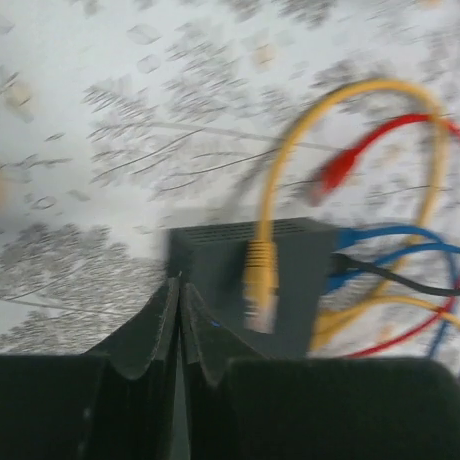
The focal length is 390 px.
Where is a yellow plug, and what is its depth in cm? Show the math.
Pixel: (260, 277)
Edge pixels: (261, 241), (261, 332)
Size in pixels = 332 - 241 = 91 px
Real size ≈ 4.3 cm
Distance from the camera = focal length * real size / size in pixels = 390 * 4.3 / 91 = 18.4 cm
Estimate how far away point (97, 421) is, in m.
0.031
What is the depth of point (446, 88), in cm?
27.0
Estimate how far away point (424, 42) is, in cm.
24.3
